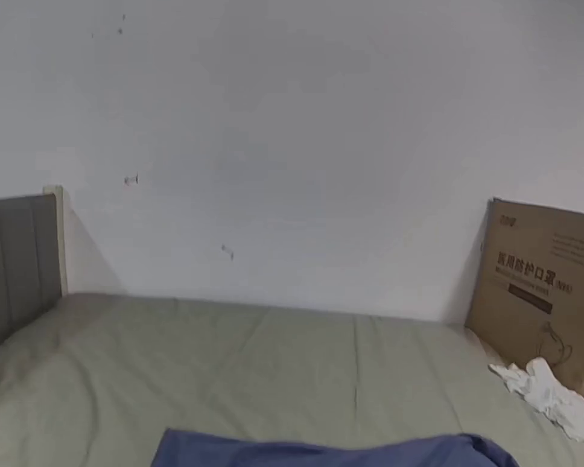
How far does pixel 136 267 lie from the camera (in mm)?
1087

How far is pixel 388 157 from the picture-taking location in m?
1.126

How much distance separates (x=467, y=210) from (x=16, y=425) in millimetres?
1407

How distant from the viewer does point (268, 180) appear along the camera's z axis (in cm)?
110.2

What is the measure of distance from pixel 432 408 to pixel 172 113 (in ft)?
3.567

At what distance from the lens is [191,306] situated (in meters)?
1.022

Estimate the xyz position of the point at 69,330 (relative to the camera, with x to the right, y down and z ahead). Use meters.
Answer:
(-0.573, 0.225, 0.732)

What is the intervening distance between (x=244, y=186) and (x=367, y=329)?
58.8 centimetres

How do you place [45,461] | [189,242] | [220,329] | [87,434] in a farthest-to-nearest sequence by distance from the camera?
1. [189,242]
2. [220,329]
3. [87,434]
4. [45,461]

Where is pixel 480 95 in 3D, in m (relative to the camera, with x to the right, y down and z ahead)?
(0.691, -0.545, 1.121)

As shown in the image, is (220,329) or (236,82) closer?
(220,329)

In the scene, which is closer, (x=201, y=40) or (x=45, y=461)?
(x=45, y=461)

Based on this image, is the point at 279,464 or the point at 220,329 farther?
the point at 220,329

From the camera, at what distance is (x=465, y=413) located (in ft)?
1.917

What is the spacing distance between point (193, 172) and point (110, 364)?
66.6 centimetres

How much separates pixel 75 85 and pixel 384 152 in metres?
1.064

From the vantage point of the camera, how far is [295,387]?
2.035 ft

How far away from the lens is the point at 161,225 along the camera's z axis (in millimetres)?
1083

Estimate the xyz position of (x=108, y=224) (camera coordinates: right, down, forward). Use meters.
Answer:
(-0.614, -0.056, 1.061)

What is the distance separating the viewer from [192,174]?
1.075 meters

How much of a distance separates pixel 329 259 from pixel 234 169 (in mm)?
422

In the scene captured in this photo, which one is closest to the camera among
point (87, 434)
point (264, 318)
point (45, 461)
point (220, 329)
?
point (45, 461)

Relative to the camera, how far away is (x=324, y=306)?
1168 mm
